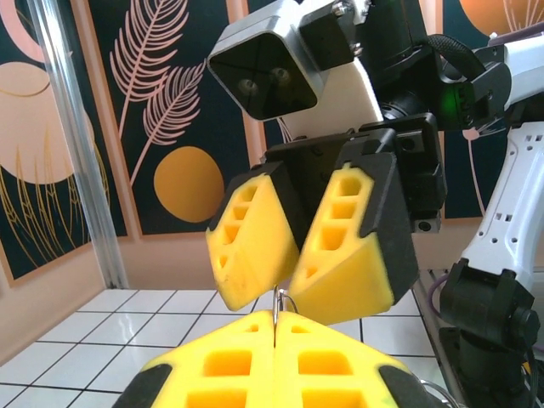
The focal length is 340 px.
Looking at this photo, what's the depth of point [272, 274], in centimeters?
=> 15.9 centimeters
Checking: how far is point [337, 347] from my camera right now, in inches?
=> 2.8 inches
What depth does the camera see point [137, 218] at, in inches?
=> 33.1 inches
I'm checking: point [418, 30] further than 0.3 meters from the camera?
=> No
